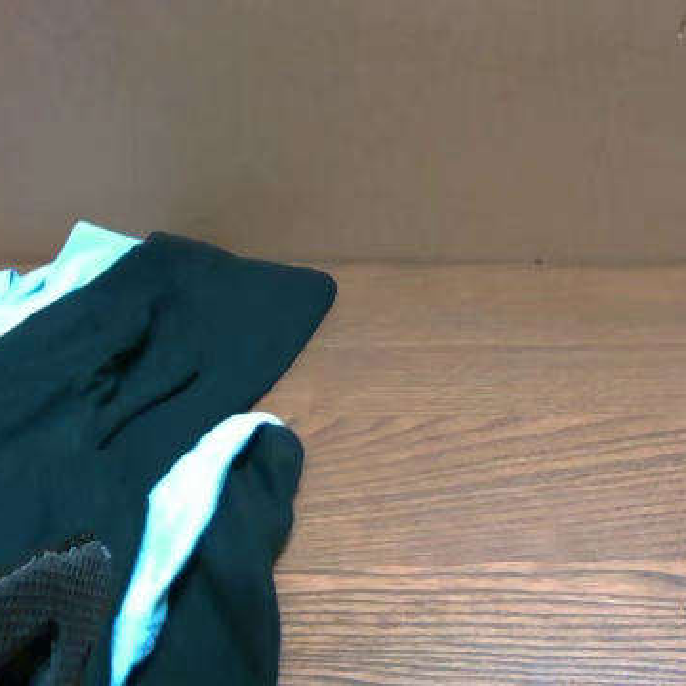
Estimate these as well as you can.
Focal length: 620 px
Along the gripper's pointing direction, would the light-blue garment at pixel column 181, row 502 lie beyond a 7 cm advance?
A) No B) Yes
B) Yes

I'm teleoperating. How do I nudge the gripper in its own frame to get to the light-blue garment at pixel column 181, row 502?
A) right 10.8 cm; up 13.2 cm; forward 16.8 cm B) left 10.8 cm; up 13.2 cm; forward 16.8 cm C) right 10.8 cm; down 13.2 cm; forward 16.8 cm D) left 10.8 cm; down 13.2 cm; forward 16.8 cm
D) left 10.8 cm; down 13.2 cm; forward 16.8 cm

